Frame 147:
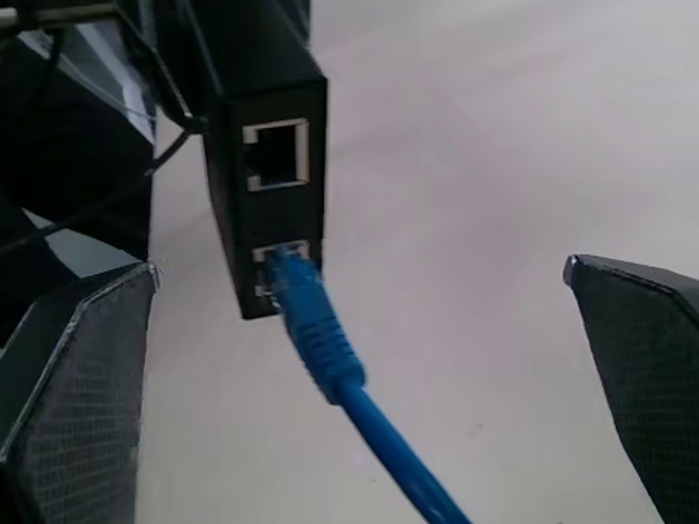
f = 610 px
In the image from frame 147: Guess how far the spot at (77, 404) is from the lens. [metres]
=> 0.068 meters
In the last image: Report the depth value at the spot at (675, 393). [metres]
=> 0.077 meters
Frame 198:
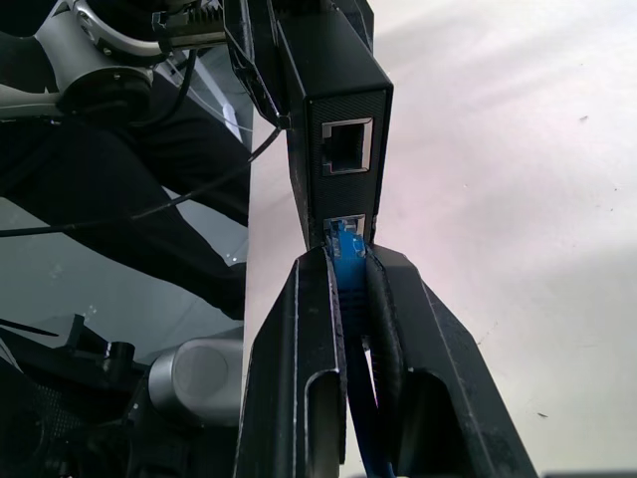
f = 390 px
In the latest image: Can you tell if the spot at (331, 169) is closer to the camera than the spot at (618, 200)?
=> yes
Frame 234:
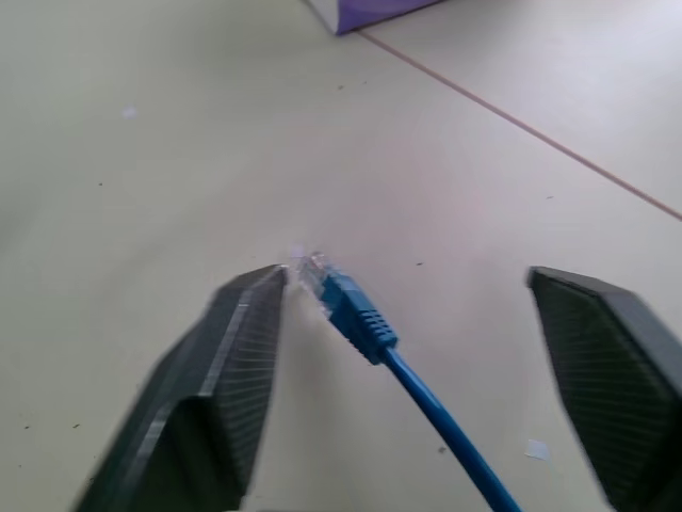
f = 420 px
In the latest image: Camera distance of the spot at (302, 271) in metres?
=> 0.125 meters
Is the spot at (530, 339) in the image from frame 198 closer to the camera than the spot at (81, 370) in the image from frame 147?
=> no
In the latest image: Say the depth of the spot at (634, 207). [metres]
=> 0.145 meters
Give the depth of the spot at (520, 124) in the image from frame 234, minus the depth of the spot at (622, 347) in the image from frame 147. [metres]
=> 0.077 meters
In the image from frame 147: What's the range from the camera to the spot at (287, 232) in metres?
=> 0.123 meters
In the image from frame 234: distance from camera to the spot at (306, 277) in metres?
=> 0.122 meters
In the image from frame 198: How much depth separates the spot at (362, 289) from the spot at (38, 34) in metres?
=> 0.158 meters
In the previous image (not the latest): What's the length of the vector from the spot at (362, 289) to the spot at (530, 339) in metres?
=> 0.128 meters
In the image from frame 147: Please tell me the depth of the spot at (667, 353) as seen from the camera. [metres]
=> 0.078 meters
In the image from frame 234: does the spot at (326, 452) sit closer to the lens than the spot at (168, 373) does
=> no
